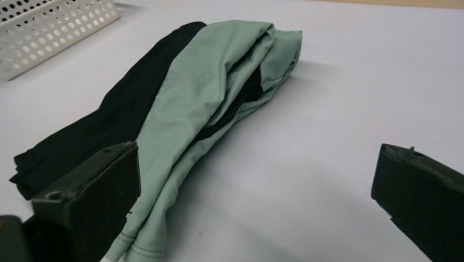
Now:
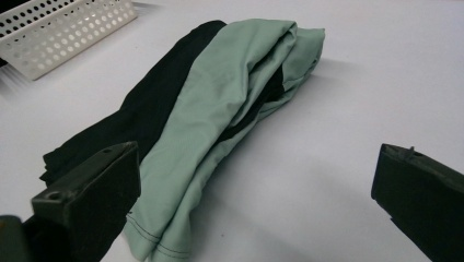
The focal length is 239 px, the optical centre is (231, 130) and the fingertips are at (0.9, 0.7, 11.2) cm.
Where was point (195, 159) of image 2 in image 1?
[171, 158]
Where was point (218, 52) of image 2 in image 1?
[197, 53]
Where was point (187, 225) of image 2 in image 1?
[163, 224]
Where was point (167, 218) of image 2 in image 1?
[142, 217]
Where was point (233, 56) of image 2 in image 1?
[212, 56]
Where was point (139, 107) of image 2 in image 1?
[117, 106]
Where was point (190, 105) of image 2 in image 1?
[169, 104]
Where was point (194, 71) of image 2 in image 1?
[173, 71]
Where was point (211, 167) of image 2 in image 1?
[188, 166]
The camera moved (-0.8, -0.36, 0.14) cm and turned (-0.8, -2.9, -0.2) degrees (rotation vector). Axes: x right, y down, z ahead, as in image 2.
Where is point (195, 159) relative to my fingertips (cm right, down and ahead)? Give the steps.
Match in image 1: (171, 158)
Lens distortion: small
Without the rotation = (171, 158) rotated by (0.8, 2.9, 0.2) degrees = (184, 154)
Shift in x = 184 - 195 = -11 px
Pixels from centre = 184 - 231 = -47 px
Depth = (focal length · move right - pixels from centre · move ahead) / shift = (239 · (-0.8) - (-47) · 0.14) / (-11) = (-191.2 - (-6.58)) / (-11) = -184.62 / (-11) = 16.8 cm
Right of the camera = (x - centre x) · depth / focal length = (195 - 231) · 16.8 / 239 = -2.5 cm
Down from the camera = (y - centre y) · depth / focal length = (159 - 130) · 16.8 / 239 = 2.0 cm
From the fingertips = (right, down, depth) - fingertips = (-2.5, 2.0, 16.8) - (0.9, 0.7, 11.2) = (-3.4, 1.3, 5.6) cm
Between the fingers? no
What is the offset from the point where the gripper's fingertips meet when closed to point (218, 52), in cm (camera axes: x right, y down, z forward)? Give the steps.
Match in image 1: (197, 53)
Lens distortion: small
Without the rotation = (197, 53) rotated by (0.8, 2.9, 0.2) degrees = (209, 50)
Shift in x = 209 - 218 = -9 px, too small to triangulate
Estimated depth ≈ 21.5 cm
Right of the camera = (x - centre x) · depth / focal length = (218 - 231) · 21.5 / 239 = -1.2 cm
Down from the camera = (y - centre y) · depth / focal length = (52 - 130) · 21.5 / 239 = -7.0 cm
From the fingertips = (right, down, depth) - fingertips = (-1.2, -7.0, 21.5) - (0.9, 0.7, 11.2) = (-2.1, -7.7, 10.3) cm
Between the fingers? no
